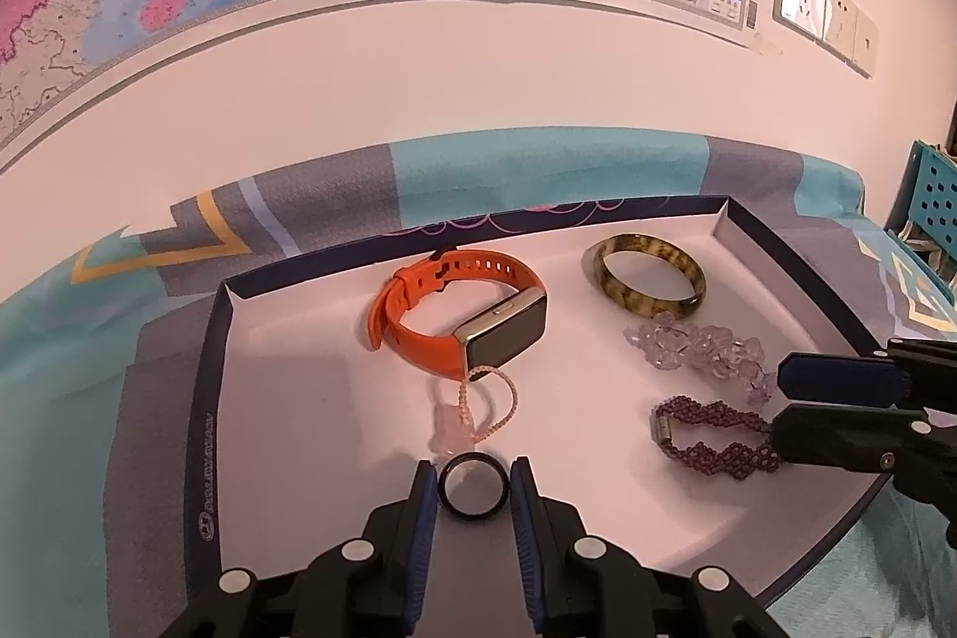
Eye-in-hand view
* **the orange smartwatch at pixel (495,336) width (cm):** 6.6
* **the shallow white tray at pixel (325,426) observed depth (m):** 0.145
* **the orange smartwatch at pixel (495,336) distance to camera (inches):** 5.8
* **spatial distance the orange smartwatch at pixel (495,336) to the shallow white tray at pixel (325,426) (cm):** 7.1
